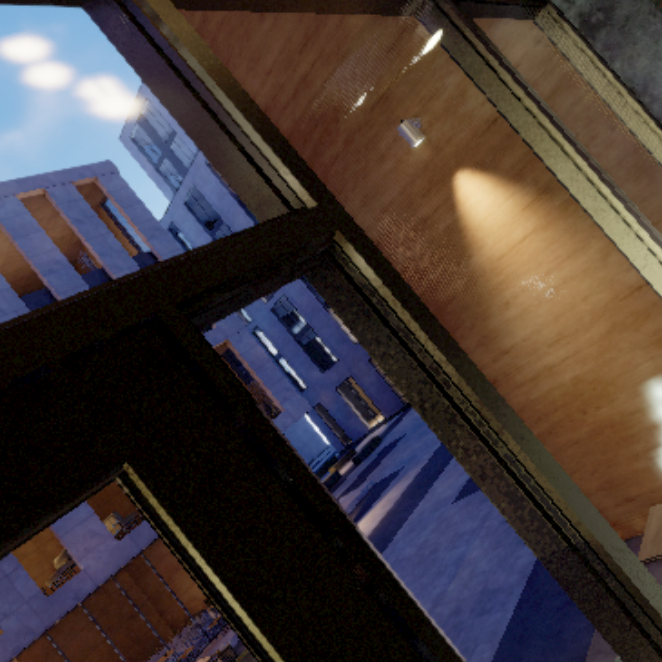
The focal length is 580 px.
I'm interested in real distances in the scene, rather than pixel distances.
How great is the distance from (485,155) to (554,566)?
4481mm

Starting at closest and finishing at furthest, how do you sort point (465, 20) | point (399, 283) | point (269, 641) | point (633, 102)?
point (269, 641) < point (399, 283) < point (465, 20) < point (633, 102)

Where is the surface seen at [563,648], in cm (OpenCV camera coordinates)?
(250, 336, 613)

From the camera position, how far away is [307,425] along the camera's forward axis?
5555 centimetres

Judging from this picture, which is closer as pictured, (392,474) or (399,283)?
(399,283)

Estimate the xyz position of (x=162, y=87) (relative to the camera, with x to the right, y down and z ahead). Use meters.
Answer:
(-0.45, -0.68, 1.63)

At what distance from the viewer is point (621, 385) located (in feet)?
17.7

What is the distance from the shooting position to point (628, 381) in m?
5.32

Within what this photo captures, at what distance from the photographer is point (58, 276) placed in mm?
20275

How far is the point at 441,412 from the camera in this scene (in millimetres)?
1514

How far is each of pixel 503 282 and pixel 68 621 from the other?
21992mm

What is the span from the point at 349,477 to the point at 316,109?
80.3ft

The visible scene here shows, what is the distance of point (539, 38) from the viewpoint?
4543 mm

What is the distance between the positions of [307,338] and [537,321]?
1437 inches

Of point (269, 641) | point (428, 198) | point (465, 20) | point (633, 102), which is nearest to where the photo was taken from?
point (269, 641)

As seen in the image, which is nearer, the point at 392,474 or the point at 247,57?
the point at 247,57

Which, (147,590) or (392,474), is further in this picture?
(147,590)

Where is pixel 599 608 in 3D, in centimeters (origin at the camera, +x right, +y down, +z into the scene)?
(70, 71, 147)

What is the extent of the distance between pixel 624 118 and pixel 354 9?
9.41 ft

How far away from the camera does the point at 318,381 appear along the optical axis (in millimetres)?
39581

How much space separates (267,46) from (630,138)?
3.92 meters

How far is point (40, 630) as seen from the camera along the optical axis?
15439mm

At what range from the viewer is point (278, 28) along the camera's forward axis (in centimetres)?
605
